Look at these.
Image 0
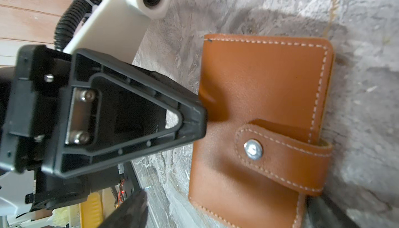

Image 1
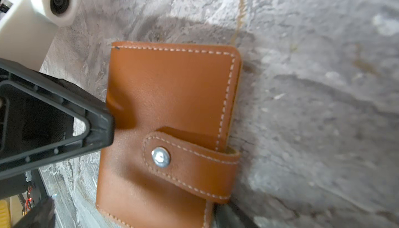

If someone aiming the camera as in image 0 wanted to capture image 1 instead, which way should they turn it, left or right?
Right.

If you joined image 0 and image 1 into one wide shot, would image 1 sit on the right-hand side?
Yes.

